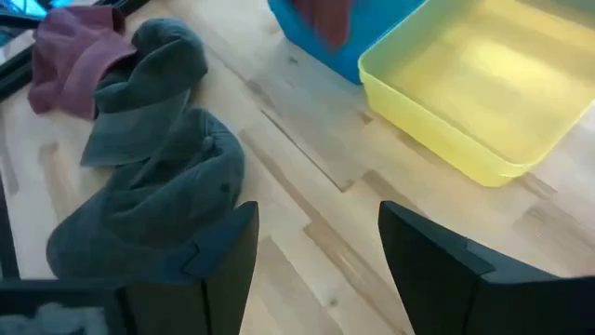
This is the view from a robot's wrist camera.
**Question:** Does the photo show a yellow bin? (yes/no)
**Answer:** Yes.

**Question:** Distance of pixel column 323, row 185 relative to pixel column 223, row 312 (inches)?
**Answer:** Approx. 10.9 inches.

**Question:** I'd like the distance from the camera to pixel column 326, row 105. Answer in inches.
**Answer:** Approx. 15.3 inches.

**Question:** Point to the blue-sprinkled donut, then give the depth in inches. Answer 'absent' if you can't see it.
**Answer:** absent

